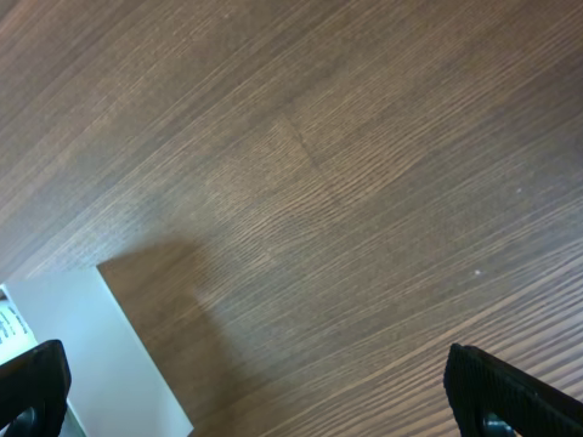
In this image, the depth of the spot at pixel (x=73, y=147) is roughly 385 mm.
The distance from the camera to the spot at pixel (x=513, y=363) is 305 mm.
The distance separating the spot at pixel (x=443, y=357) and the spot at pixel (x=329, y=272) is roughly 109 mm.
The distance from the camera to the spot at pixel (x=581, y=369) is 296 mm.
